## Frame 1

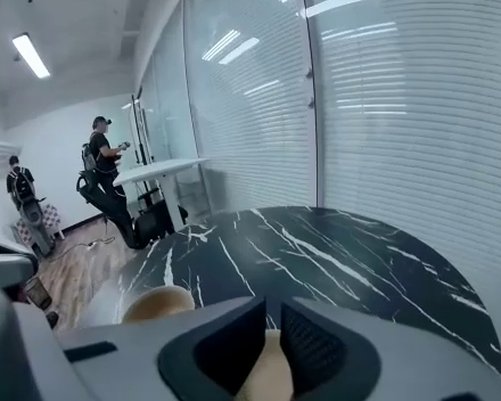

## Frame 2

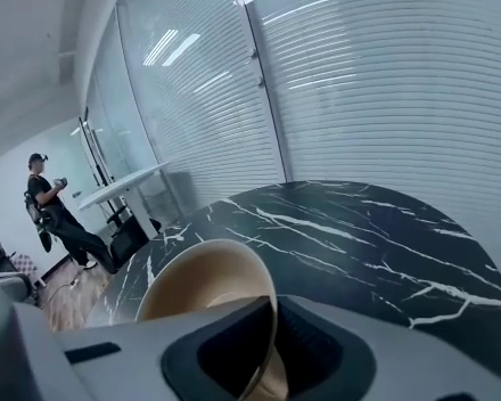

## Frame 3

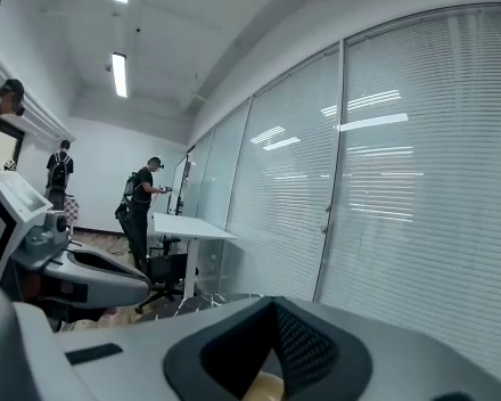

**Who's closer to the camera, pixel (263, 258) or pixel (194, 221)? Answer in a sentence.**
Pixel (263, 258) is closer.

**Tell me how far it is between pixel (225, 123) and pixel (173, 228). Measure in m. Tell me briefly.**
Close to 1.644 metres.

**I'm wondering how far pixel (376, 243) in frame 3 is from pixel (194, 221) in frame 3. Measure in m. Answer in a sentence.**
It comes to 1.785 metres.

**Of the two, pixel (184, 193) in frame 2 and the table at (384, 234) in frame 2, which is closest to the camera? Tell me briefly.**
The table at (384, 234) in frame 2, I think.

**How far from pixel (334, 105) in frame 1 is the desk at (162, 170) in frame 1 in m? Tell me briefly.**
Just about 0.987 metres.

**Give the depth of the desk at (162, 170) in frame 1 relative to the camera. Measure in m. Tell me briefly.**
About 1.026 metres from the camera.

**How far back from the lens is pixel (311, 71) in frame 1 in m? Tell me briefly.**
Around 0.506 metres.

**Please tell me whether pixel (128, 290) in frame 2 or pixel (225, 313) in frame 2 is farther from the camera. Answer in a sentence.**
Pixel (128, 290) in frame 2 is more distant.

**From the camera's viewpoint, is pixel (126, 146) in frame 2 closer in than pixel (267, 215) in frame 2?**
No

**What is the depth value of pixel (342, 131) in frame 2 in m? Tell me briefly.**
Around 0.478 metres.

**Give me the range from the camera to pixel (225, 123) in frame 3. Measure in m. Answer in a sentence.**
It's about 2.296 metres away.

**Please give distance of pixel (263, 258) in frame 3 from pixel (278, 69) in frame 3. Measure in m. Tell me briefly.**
About 1.762 metres.

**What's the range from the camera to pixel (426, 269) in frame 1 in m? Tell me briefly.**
Depth: 0.222 metres.

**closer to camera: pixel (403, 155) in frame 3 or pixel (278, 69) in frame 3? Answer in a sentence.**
It's pixel (403, 155) in frame 3.

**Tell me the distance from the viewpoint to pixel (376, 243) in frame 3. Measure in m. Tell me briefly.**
Estimated at 0.558 metres.

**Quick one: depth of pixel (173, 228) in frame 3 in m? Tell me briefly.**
Somewhere near 1.283 metres.

